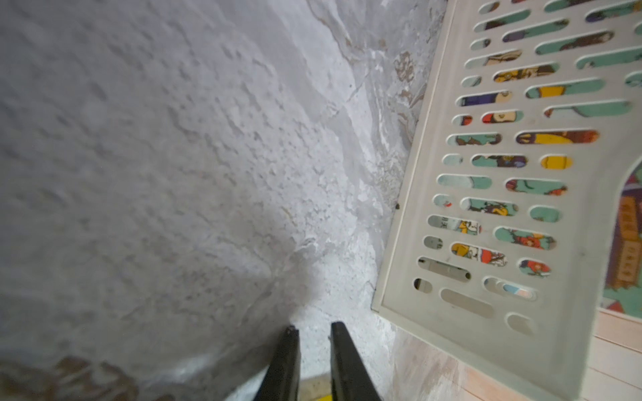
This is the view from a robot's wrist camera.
Is pixel (442, 40) more than 10 inches from where the picture was taken? Answer in JSON.
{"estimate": false}
What's the distance from my viewpoint to pixel (367, 267), in inches? Answer in JSON.
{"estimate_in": 5.3}
What's the distance to pixel (480, 347) from the camera position, in inches? Answer in JSON.
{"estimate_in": 4.2}
Pixel (249, 314) or pixel (412, 126): which one is farther away from the camera? Answer in JSON.
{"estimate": "pixel (412, 126)"}
Depth to pixel (211, 281), please. Report lengths in inches. Answer in JSON.
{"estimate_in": 2.8}
